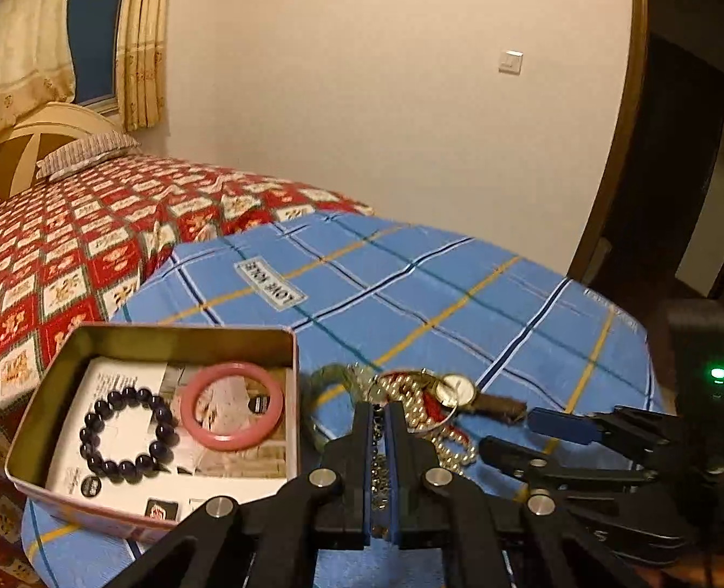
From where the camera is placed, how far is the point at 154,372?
23.5 cm

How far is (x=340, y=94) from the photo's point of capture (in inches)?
56.30

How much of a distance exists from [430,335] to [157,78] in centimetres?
237.2

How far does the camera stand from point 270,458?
19.2cm

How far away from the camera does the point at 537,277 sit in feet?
1.337

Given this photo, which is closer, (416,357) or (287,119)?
(416,357)

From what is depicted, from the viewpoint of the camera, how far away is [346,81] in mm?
1378

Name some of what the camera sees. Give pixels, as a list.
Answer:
- metal tin (41,413)
- red patterned bedspread (36,267)
- dark doorway (697,169)
- dark bead bracelet (128,432)
- pink bangle (234,405)
- metallic bead necklace (380,481)

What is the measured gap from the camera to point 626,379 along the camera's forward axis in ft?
0.834

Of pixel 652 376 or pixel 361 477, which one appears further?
pixel 652 376

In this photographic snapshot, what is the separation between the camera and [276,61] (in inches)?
60.41

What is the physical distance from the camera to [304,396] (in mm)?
236

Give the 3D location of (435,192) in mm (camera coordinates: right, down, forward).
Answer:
(318, -450, 1393)

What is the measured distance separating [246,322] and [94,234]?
46.2cm

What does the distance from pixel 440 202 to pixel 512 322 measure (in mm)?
1164

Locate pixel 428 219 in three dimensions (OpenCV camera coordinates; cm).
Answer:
(29.9, -34.1, 146.9)

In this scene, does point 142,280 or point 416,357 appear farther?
point 142,280
